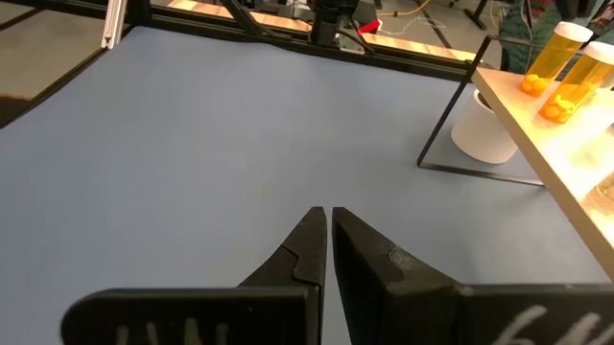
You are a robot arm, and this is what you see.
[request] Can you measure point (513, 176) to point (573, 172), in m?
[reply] 0.252 meters
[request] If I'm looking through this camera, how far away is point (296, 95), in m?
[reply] 0.515 meters
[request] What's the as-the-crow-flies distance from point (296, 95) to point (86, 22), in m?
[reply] 0.473 meters
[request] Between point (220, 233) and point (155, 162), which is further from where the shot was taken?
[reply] point (155, 162)
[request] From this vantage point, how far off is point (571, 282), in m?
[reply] 0.330 meters
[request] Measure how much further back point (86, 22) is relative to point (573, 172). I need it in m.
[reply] 0.404 meters
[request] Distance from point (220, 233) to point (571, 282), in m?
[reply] 0.374 meters
